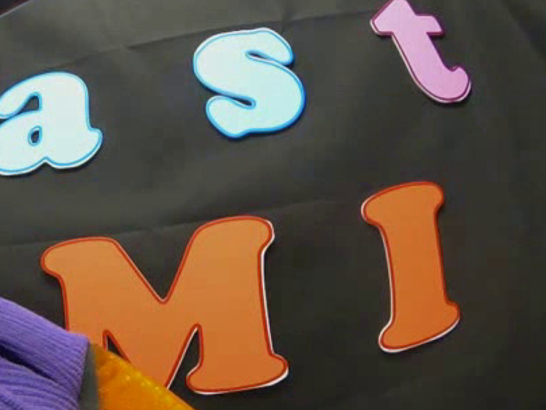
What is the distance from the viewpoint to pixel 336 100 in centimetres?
80.9

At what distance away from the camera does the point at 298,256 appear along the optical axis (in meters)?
0.720

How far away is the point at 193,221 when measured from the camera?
71.2cm

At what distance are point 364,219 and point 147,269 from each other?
38.0 centimetres

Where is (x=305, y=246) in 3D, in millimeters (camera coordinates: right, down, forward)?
(57, 76, 726)

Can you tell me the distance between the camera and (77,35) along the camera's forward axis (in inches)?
31.56

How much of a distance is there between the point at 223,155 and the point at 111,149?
0.667ft

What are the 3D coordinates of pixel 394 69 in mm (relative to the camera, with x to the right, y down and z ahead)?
(275, -290, 846)

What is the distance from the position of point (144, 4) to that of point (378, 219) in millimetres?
700

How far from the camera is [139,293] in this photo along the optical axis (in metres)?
0.668

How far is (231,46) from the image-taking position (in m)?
0.825

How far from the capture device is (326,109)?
2.627ft

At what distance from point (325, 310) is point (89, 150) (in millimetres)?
525

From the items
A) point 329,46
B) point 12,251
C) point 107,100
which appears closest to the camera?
point 12,251

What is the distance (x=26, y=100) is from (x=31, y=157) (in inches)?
6.08

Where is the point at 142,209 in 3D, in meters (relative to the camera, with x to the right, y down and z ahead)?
(-0.219, 0.010, 0.705)

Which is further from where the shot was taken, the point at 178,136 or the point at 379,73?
the point at 379,73

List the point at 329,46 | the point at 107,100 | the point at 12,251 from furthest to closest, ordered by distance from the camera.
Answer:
the point at 329,46
the point at 107,100
the point at 12,251

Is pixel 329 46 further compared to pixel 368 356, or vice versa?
pixel 329 46

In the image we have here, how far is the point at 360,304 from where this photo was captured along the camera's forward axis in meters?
0.716

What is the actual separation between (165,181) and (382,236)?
398 mm

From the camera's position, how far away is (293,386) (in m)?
0.670
